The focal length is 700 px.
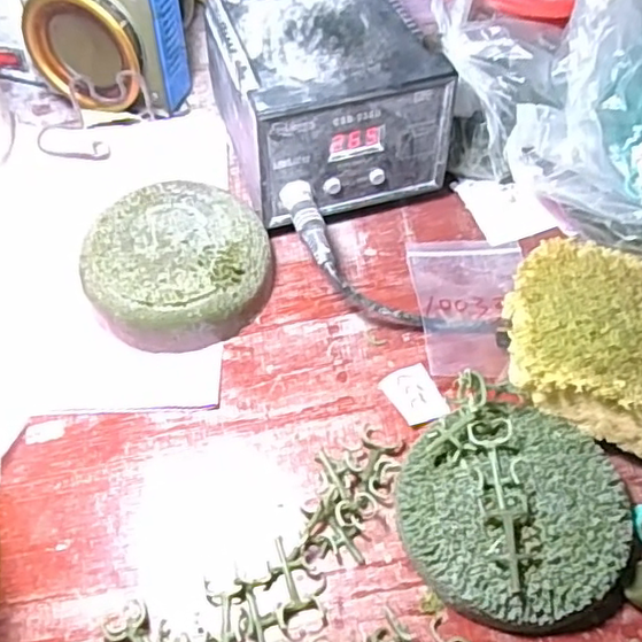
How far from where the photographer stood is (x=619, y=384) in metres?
0.322

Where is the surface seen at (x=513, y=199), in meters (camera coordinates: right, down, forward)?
(0.124, -0.078, 0.457)

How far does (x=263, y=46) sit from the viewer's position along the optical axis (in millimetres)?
398

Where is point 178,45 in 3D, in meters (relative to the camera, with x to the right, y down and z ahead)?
(-0.095, -0.183, 0.472)

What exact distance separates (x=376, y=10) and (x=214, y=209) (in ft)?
0.501

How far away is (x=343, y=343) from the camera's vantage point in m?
0.394

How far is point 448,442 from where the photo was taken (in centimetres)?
33.1

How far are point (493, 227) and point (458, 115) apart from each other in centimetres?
7.3

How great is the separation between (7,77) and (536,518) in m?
0.459

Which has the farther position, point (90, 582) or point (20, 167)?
point (20, 167)

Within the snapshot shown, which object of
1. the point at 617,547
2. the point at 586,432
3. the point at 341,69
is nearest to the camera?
the point at 617,547

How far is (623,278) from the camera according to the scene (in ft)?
1.197

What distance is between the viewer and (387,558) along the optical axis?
12.90 inches

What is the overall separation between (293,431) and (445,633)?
4.79 inches

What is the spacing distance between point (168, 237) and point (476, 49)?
21.9cm

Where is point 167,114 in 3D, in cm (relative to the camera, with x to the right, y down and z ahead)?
(-10.7, -14.3, 48.9)

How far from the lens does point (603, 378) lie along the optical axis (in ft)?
1.065

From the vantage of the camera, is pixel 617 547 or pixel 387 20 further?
pixel 387 20

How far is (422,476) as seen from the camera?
330mm

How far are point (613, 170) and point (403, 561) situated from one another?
0.786ft

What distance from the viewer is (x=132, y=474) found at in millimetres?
349

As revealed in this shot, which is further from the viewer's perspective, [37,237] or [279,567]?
[37,237]

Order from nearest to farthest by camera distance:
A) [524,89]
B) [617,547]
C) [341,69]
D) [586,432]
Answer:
[617,547] < [586,432] < [341,69] < [524,89]
